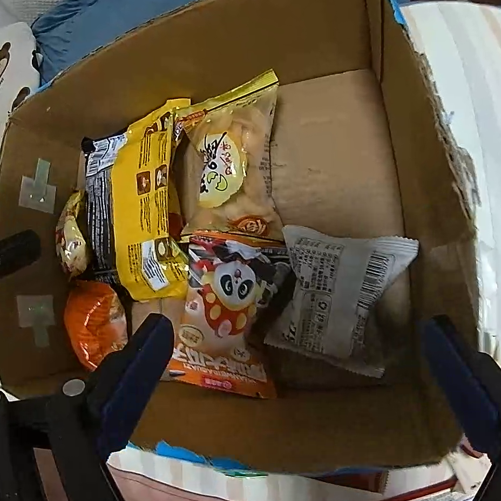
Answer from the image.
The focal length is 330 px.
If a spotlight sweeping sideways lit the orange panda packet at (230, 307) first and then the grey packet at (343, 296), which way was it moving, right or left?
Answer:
Right.
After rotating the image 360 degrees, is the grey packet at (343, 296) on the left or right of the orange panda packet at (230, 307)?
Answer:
Right.
